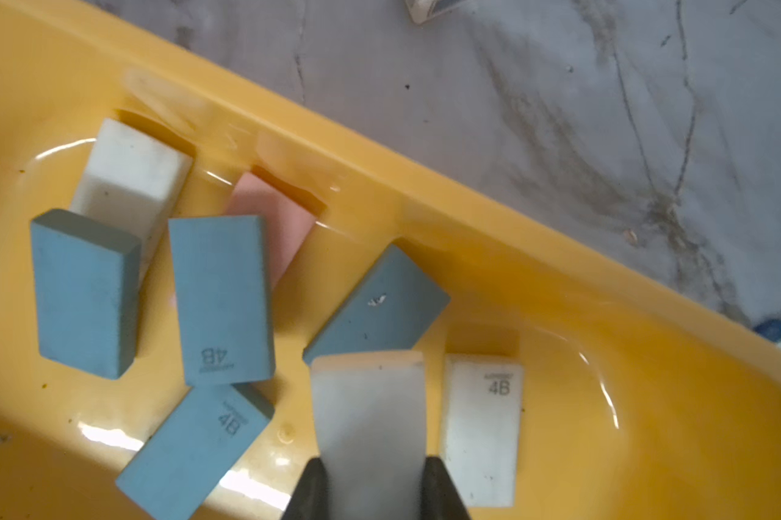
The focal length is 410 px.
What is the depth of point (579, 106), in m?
0.14
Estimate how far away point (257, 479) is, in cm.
13.6
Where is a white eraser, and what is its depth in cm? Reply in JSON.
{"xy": [365, 386], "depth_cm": 8.5}
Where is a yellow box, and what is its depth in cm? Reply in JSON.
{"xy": [695, 490], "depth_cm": 11.6}
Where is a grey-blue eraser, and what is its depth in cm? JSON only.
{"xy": [85, 254], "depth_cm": 10.6}
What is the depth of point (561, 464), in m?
0.14
